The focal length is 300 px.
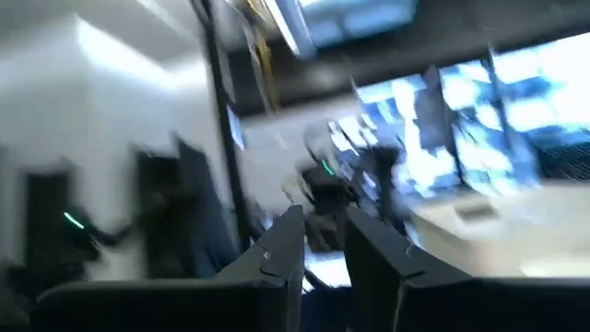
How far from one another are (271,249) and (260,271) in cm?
1.0

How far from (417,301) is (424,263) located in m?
0.013

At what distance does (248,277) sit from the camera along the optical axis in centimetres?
6.0

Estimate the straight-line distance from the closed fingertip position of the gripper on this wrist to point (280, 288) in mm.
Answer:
56

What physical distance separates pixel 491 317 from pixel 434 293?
0.012 metres

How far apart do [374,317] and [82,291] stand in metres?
0.065

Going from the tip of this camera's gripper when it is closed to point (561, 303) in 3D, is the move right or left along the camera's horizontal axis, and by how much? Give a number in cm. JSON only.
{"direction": "right", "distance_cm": 2.2}

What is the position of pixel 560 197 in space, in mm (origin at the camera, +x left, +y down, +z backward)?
(-404, 47, -459)

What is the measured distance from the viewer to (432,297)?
50mm

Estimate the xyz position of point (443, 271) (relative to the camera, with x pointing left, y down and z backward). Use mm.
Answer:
(-30, 22, -62)

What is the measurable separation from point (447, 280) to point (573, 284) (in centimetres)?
2.3

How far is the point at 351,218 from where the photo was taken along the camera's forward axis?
96 millimetres

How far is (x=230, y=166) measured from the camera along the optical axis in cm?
75.8

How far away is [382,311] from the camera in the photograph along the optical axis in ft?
0.234

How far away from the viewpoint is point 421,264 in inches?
2.55

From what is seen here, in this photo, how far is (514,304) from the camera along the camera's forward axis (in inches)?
1.44

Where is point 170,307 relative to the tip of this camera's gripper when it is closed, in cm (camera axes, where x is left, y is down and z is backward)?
(2.6, -0.1, 7.3)

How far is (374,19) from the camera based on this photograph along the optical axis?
246.8 cm

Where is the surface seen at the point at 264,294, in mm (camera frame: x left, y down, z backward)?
(5, 17, -39)

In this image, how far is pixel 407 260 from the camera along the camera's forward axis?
6.7 cm
